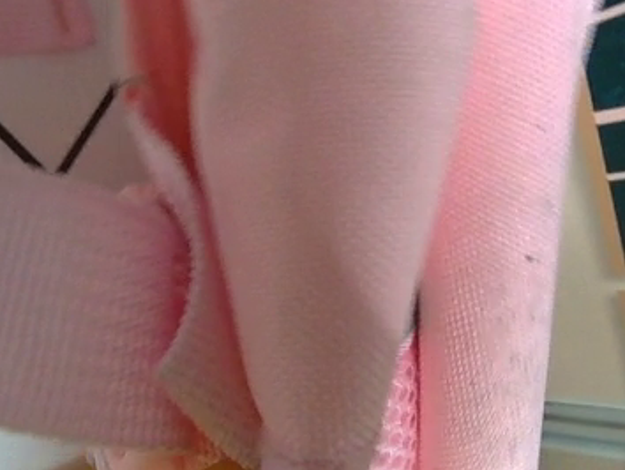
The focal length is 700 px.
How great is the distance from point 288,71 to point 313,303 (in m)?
0.02

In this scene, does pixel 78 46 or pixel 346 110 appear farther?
pixel 78 46

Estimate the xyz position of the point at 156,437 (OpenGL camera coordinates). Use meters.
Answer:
(-0.017, -0.022, -0.075)

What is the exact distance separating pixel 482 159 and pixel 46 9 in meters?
0.18

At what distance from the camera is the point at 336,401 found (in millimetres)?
66

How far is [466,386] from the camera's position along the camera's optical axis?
0.310 ft

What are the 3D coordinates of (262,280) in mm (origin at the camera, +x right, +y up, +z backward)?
(-5, -4, -69)

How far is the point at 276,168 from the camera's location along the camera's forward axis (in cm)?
6.8

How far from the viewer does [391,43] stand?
6.7 cm

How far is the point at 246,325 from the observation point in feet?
0.23

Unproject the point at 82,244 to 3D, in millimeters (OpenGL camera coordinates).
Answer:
(-24, -1, -72)

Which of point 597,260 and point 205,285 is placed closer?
point 205,285

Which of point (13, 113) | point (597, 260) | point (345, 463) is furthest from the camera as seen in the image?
point (597, 260)

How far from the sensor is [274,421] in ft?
0.22

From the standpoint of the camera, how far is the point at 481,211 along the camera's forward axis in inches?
3.65

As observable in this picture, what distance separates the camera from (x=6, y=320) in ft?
0.23

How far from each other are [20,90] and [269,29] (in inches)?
6.75

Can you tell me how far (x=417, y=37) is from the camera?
0.07 meters

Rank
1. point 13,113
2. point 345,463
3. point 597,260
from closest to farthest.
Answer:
point 345,463
point 13,113
point 597,260

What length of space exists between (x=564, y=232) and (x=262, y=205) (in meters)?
0.51

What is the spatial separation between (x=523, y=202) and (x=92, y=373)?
0.06 meters

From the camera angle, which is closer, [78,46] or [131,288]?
[131,288]

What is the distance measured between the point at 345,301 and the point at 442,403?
1.44 inches
